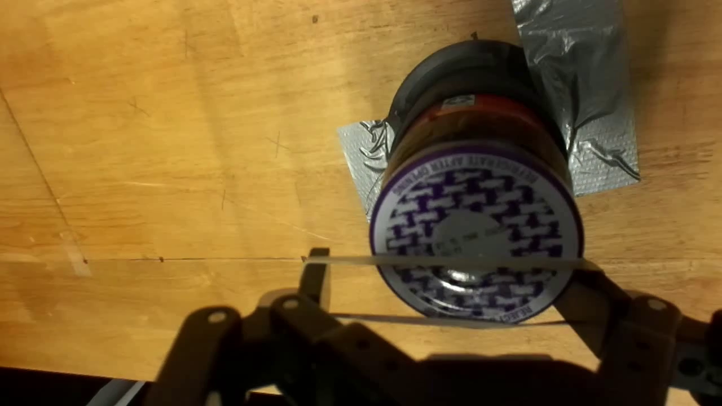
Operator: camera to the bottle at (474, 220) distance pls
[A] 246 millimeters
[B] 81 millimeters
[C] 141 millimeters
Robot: [C] 141 millimeters
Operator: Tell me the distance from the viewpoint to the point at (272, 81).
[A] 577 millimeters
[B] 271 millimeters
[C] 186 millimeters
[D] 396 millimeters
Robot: [B] 271 millimeters
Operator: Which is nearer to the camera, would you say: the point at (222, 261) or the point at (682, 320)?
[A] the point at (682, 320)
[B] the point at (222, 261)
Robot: [A] the point at (682, 320)
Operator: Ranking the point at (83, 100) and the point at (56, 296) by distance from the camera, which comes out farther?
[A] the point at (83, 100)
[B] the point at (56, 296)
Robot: [B] the point at (56, 296)
